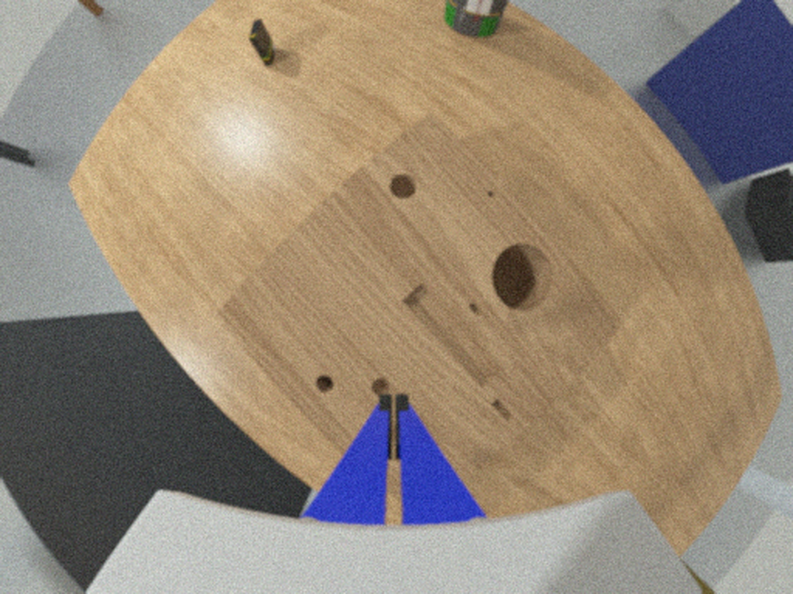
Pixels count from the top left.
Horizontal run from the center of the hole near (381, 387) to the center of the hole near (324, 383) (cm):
3.7
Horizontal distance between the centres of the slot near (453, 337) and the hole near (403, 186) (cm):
10.2
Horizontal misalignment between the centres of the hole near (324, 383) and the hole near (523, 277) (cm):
14.8
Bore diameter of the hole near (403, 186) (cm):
1.8
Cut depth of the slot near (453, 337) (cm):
0.6
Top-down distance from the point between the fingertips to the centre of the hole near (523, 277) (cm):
10.3
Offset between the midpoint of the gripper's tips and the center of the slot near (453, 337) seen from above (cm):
4.2
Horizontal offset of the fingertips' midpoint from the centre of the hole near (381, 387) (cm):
1.5
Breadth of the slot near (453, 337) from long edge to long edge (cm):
1.7
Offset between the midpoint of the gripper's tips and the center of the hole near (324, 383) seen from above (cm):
4.8
